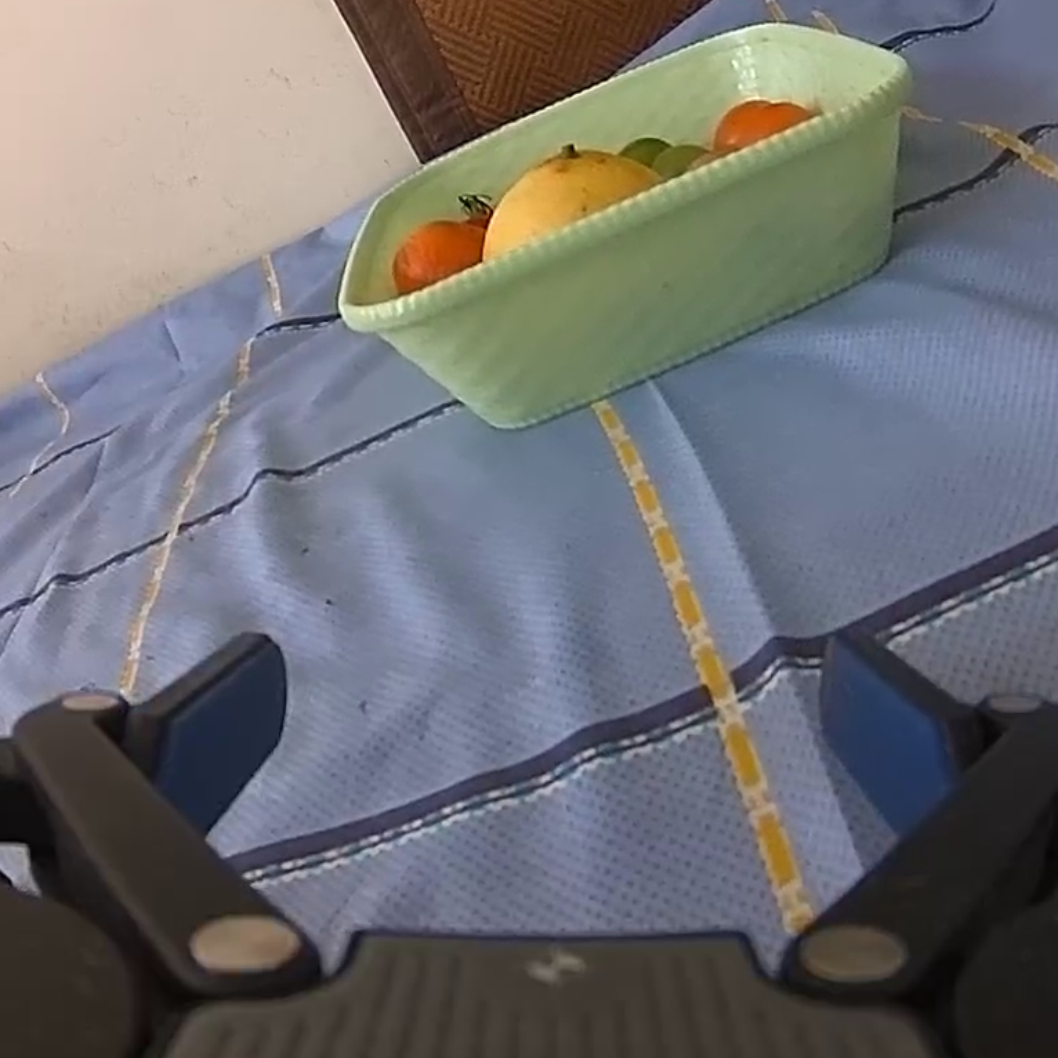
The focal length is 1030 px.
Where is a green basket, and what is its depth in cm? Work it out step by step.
Pixel: (760, 232)
Opposite edges: (384, 336), (899, 108)
Size in the image = √((899 − 384)² + (336 − 108)²) = 563 px
True size ≈ 14.7 cm
Depth = focal length × true size / size in the image = 1030 × 14.7 / 563 = 26.9 cm
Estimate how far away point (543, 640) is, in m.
0.214
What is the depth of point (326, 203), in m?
0.564
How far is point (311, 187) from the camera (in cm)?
55.9
